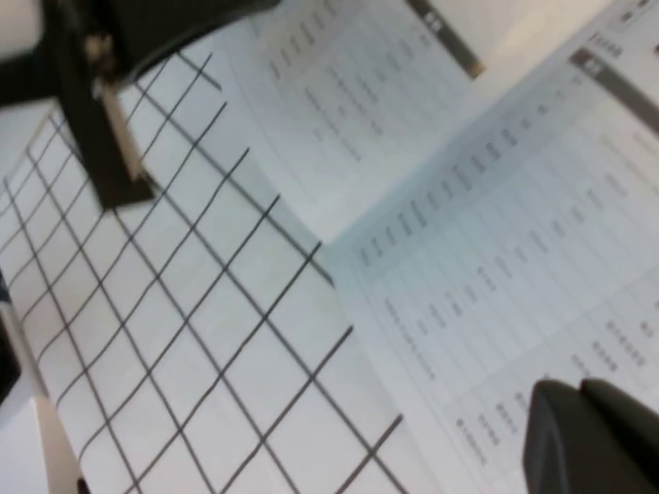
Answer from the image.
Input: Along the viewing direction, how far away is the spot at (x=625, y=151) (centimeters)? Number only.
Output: 23.6
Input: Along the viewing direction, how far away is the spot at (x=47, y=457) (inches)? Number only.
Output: 16.7
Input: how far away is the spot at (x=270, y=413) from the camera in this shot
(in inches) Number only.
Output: 12.5
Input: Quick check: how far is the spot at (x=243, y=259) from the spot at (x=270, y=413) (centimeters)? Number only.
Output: 9.5
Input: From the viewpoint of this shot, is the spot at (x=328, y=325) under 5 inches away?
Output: no
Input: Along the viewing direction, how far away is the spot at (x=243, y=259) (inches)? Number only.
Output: 14.4
